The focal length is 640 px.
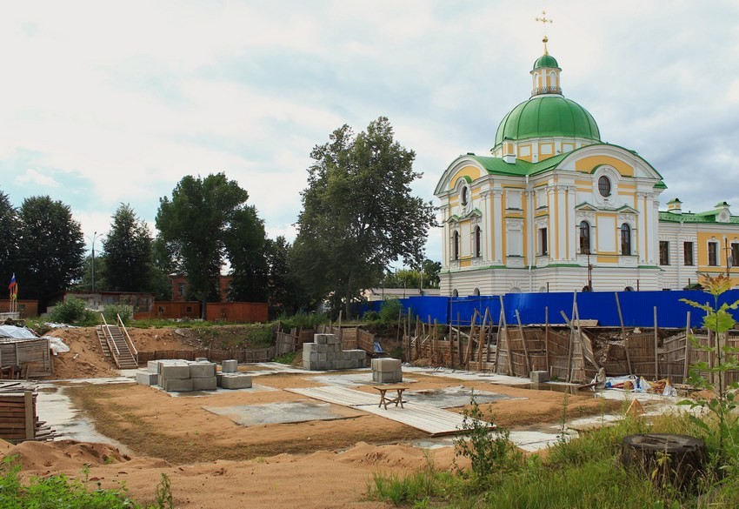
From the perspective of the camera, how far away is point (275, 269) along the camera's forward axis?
52031 millimetres

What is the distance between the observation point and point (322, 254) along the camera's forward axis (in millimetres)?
41375

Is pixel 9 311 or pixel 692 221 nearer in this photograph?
pixel 9 311

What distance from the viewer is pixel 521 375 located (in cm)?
2530

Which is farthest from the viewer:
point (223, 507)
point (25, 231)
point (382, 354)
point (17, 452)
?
point (25, 231)

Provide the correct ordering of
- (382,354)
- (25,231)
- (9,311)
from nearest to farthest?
(382,354) → (9,311) → (25,231)

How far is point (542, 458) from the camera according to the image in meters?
8.23

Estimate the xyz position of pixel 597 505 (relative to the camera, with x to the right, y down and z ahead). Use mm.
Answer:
(2012, 2207, 5613)

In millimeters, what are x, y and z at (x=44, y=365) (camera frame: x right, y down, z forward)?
(-13211, 4492, 25906)

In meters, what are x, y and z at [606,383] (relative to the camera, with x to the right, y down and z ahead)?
(7.96, 4.33, 21.41)

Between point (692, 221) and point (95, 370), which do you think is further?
point (692, 221)

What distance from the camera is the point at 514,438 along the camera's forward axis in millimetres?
12883

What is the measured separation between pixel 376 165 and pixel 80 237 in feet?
87.1

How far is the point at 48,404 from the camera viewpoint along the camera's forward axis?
1866 centimetres

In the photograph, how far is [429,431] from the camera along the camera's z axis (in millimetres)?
13547

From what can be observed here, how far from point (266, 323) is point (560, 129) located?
954 inches

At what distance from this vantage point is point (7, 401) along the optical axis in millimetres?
12633

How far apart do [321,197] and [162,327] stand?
1279cm

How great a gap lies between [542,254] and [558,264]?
176 centimetres

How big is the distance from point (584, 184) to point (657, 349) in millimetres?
21937

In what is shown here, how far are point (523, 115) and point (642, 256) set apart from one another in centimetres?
1290

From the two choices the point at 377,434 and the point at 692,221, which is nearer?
the point at 377,434

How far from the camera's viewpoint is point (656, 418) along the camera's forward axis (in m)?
9.50
